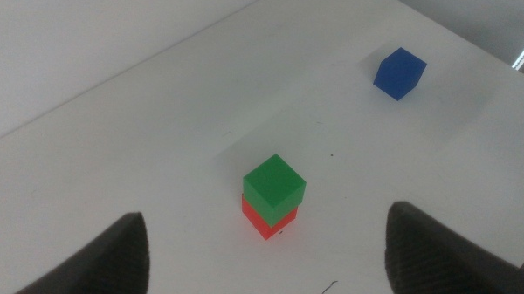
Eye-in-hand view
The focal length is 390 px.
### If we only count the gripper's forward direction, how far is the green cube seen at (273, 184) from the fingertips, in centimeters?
The green cube seen at (273, 184): 27.8 centimeters.

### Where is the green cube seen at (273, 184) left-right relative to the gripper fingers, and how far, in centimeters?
Looks like 1.4 centimeters to the right.

